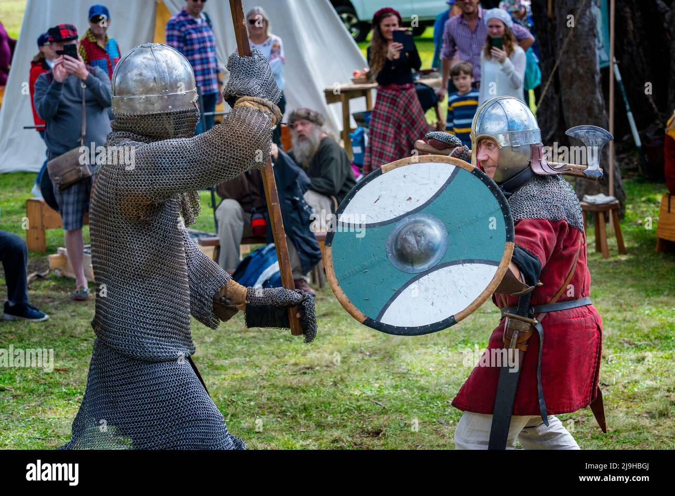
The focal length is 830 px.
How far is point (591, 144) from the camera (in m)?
3.182
